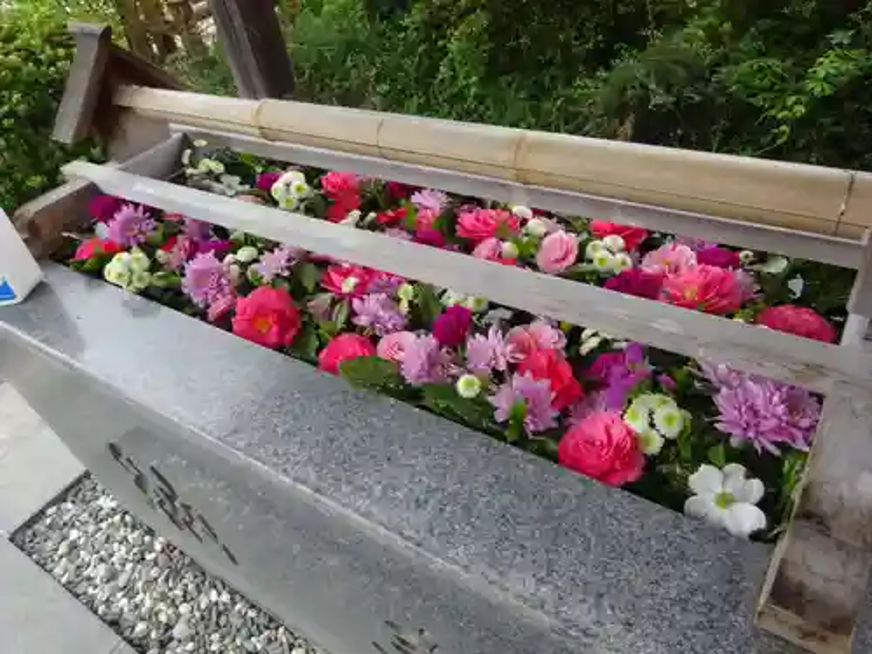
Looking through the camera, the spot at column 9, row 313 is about 143.0 centimeters away.
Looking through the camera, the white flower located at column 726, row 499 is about 103.5 centimeters away.
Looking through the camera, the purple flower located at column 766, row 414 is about 107.0 centimeters away.
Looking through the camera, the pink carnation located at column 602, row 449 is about 107.9 centimeters away.
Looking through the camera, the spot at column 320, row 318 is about 134.9 centimeters away.
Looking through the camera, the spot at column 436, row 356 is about 121.8 centimeters away.
